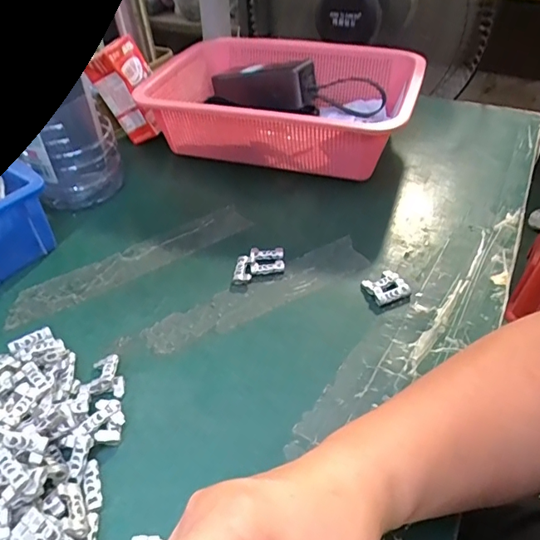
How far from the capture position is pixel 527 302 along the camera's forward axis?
134.7 centimetres

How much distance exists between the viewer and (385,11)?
0.635 meters

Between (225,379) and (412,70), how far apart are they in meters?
0.393

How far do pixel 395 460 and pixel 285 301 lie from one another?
0.195 metres

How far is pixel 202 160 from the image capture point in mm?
562

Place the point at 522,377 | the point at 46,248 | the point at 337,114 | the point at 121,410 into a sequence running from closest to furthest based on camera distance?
the point at 522,377
the point at 121,410
the point at 46,248
the point at 337,114

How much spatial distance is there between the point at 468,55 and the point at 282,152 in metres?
0.340

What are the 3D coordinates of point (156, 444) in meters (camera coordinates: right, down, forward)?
(-0.073, 0.112, 0.302)

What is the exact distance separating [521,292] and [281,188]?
3.567 feet

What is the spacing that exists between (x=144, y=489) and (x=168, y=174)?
366mm

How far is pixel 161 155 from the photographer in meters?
0.575

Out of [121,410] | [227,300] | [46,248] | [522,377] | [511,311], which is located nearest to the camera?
[522,377]

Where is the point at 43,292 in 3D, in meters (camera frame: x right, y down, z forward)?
(-0.195, 0.019, 0.407)

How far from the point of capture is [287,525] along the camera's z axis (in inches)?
6.49

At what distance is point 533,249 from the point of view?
1.452m

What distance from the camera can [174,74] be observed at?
1.865 feet

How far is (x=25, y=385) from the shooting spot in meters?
0.308

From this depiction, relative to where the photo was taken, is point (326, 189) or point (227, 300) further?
point (326, 189)

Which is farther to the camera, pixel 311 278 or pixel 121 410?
pixel 311 278

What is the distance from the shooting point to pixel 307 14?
0.676 metres

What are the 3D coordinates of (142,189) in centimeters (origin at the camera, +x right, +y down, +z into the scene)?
(-14.3, -9.0, 53.0)

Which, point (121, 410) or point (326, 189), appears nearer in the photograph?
point (121, 410)

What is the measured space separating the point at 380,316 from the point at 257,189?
20.1 cm
